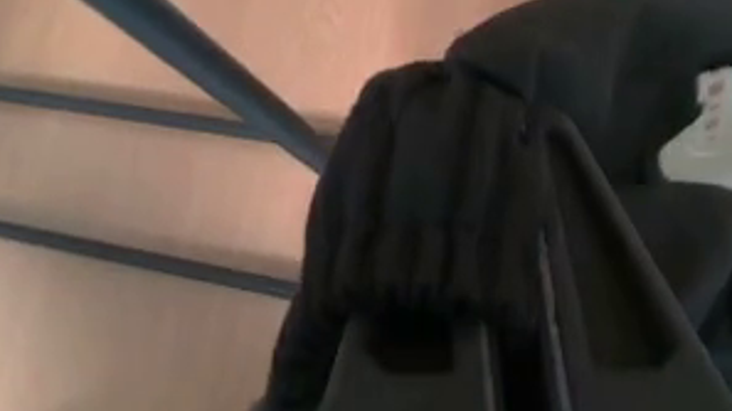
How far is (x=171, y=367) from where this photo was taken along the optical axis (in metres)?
0.891

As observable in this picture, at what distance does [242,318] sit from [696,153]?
0.492 m

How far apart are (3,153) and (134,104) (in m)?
0.185

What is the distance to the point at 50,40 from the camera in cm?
105.3

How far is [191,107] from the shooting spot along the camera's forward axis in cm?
96.4

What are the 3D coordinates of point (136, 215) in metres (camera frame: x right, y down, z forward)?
(-0.260, 0.010, 0.951)

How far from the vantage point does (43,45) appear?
1.054m

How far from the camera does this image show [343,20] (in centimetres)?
93.3

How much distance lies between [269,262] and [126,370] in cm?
19.6

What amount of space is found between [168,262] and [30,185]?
22.8 cm

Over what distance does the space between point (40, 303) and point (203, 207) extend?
8.75 inches

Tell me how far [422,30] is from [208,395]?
459 mm

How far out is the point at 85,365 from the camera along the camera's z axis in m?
0.923

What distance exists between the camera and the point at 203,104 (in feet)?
3.149

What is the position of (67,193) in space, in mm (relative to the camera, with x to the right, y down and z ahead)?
(-351, -16, 986)

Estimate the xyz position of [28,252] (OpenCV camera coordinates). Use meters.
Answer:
(-0.395, 0.054, 0.984)

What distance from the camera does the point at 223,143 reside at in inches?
37.01

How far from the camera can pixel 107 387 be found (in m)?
0.909
